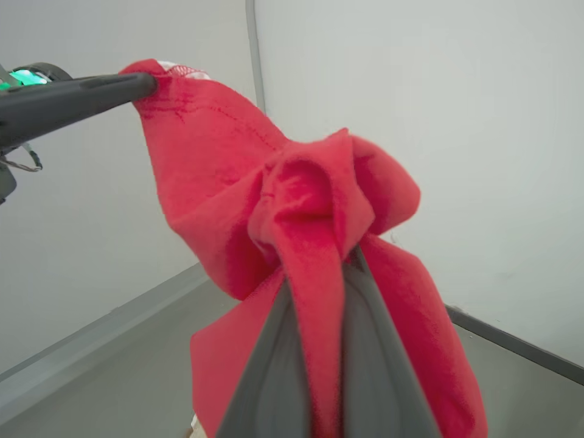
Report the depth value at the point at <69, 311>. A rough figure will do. 720 mm.
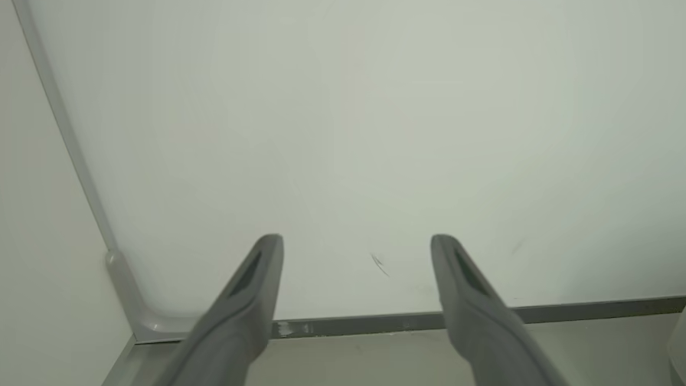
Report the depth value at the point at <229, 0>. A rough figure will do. 582 mm.
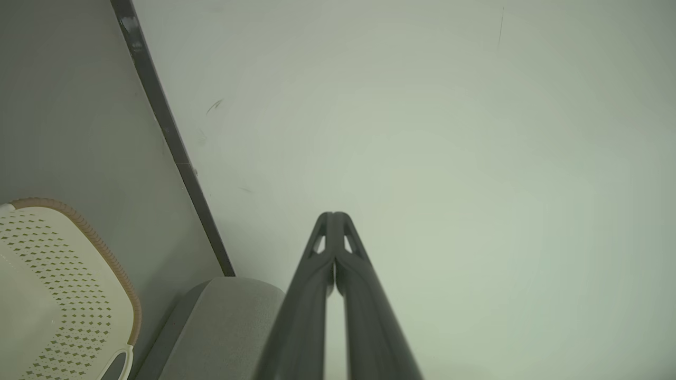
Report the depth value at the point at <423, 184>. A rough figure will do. 468 mm.
